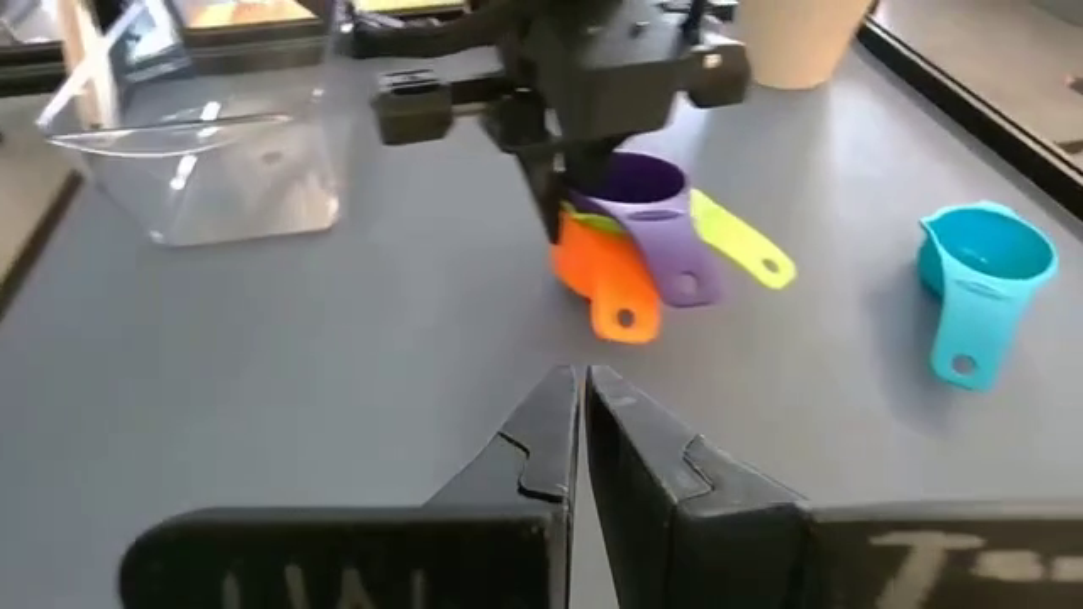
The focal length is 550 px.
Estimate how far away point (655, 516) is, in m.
0.062
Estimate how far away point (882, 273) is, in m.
0.347
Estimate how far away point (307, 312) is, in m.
0.360
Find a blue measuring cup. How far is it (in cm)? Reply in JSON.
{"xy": [987, 256], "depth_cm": 34.0}
